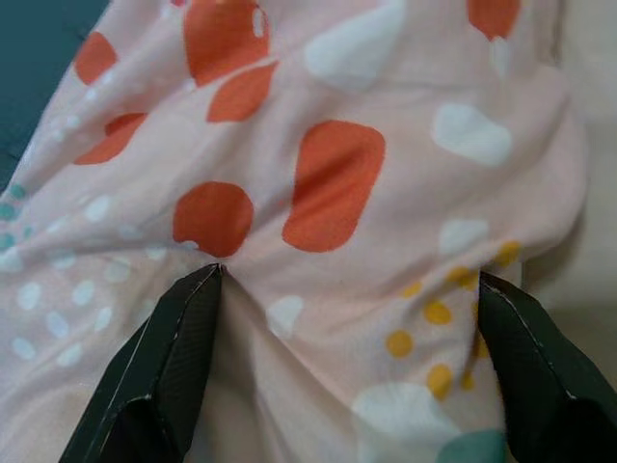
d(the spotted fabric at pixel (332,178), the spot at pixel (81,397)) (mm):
86
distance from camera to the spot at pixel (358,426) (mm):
83
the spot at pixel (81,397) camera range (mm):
101
